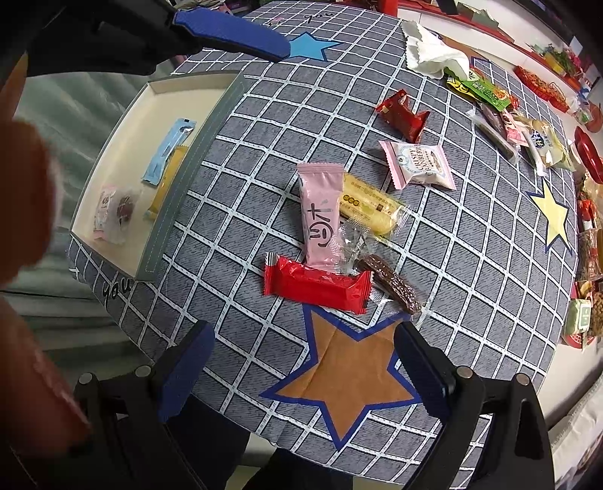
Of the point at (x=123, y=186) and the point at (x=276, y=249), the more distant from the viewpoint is the point at (x=123, y=186).
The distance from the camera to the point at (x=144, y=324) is 247 mm.
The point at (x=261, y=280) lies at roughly 240 mm from the camera.
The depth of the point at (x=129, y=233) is 272 mm.
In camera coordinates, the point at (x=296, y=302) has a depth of 234 mm.
